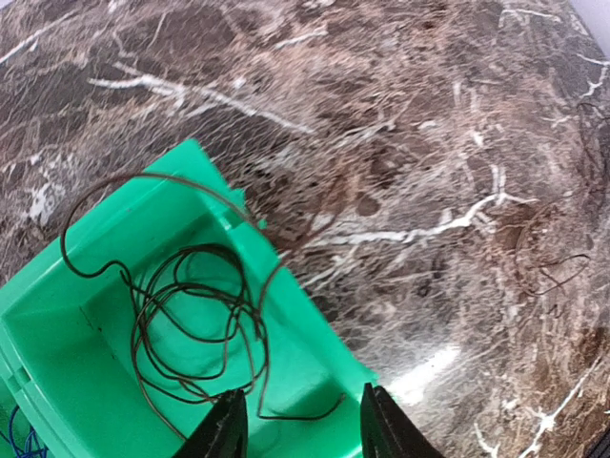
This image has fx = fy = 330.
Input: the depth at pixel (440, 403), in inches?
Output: approximately 8 in
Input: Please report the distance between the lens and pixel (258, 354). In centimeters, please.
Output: approximately 18 cm
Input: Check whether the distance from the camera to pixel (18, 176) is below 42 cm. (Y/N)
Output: Y
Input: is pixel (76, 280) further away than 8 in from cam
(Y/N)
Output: N
